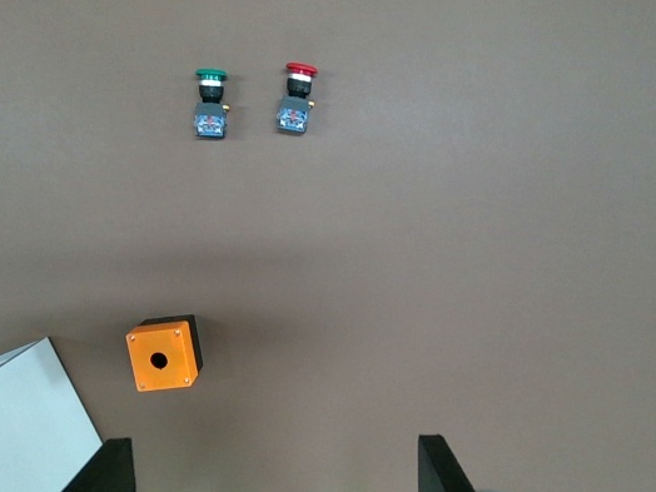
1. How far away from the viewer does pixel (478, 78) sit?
Pixel (478, 78) sits about 606 millimetres away.
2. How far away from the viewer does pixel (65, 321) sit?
Pixel (65, 321) sits about 651 millimetres away.
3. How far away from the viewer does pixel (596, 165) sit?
Pixel (596, 165) sits about 622 millimetres away.
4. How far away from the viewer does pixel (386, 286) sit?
Pixel (386, 286) sits about 645 millimetres away.
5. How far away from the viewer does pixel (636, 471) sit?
Pixel (636, 471) sits about 688 millimetres away.
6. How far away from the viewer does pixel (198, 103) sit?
Pixel (198, 103) sits about 611 millimetres away.
